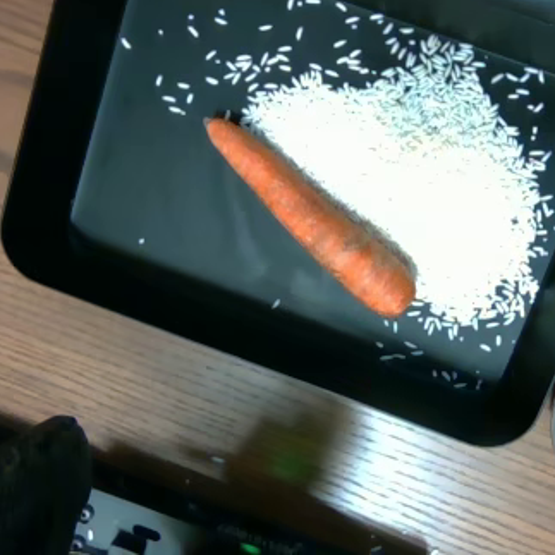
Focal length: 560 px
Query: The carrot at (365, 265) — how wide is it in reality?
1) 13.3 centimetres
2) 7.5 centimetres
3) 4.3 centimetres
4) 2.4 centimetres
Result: 4
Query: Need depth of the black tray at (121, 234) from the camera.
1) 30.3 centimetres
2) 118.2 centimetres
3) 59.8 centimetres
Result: 1
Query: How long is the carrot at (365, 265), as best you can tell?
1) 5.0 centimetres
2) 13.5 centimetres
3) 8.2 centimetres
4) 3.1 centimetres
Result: 2
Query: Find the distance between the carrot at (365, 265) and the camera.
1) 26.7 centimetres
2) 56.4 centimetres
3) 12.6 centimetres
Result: 1
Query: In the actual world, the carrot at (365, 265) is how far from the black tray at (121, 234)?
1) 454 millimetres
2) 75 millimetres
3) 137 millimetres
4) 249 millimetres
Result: 3
